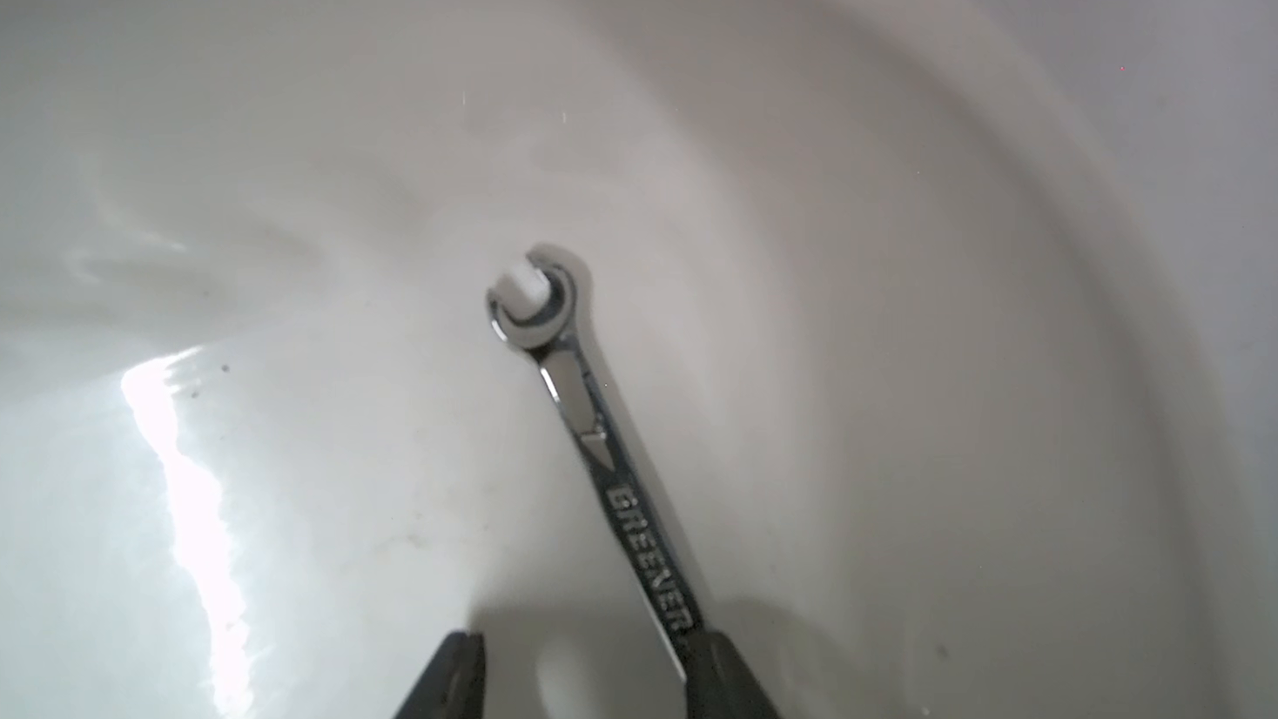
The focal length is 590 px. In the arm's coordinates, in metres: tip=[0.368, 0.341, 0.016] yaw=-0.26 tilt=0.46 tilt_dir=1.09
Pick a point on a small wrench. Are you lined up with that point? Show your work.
Small wrench: pixel (546, 332)
Going straight down, the gripper lands at: (569, 651)
Offset right in the picture ≈ -0.005 m
Offset up in the picture ≈ 0.050 m
Picture right, in the arm's axes = (cos(yaw), sin(yaw)) = (cos(-0.26), sin(-0.26)) = (0.966, -0.257)
Picture up, in the arm's axes = (-sin(yaw), cos(yaw)) = (0.257, 0.966)
Move = offset right · picture right + offset up · picture up = -0.005 · (0.966, -0.257) + 0.050 · (0.257, 0.966) = (0.008, 0.050) m
Target = tip + move = (0.368, 0.341) + (0.008, 0.050) = (0.376, 0.391) m
Length of the move = √(0.008² + 0.050²) = 0.051 m
Lined up (within 0.02 m)? 0.051 ≥ 0.02, so no
